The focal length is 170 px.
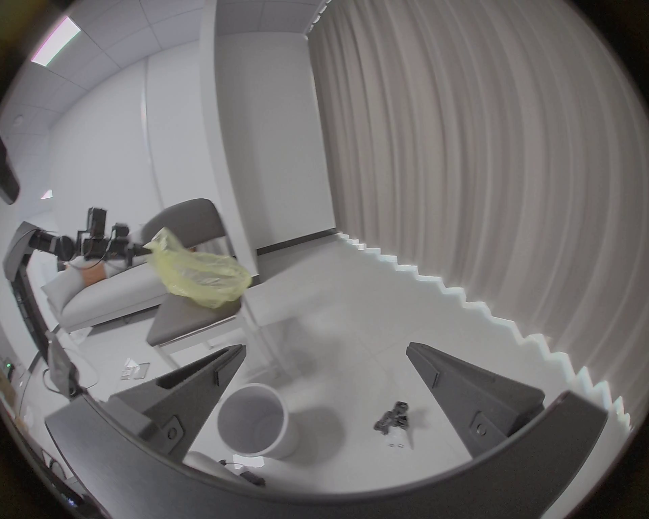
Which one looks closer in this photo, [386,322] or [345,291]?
[386,322]

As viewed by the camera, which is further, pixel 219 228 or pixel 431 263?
pixel 431 263

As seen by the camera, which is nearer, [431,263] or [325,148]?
[431,263]

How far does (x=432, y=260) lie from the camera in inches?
44.45

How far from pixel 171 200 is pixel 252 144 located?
1.05 m

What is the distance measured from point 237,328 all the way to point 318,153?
2.15 meters

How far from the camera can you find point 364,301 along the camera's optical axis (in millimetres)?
1119

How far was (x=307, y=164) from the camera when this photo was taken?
6.525 feet

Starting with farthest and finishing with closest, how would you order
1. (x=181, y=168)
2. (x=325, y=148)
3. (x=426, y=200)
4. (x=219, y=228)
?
(x=325, y=148)
(x=181, y=168)
(x=426, y=200)
(x=219, y=228)

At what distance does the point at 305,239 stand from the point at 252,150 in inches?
49.93

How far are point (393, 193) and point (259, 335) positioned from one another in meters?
1.42

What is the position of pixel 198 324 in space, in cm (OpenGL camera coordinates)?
(-39.3, -20.3, -45.8)

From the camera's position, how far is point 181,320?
46.6 cm

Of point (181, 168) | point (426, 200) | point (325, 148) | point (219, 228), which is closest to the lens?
point (219, 228)

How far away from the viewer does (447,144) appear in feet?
2.49

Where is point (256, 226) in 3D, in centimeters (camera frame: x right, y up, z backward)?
(-81.9, 40.2, -201.1)

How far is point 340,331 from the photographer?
3.006 ft

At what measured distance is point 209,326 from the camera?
491 mm

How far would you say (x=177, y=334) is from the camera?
0.43m

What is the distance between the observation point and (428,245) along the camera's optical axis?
110.6 centimetres

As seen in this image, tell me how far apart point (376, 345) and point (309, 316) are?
1.449ft

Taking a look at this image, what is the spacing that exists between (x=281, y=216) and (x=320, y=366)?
1759 millimetres

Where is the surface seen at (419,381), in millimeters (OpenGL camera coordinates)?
(392, -502, -575)
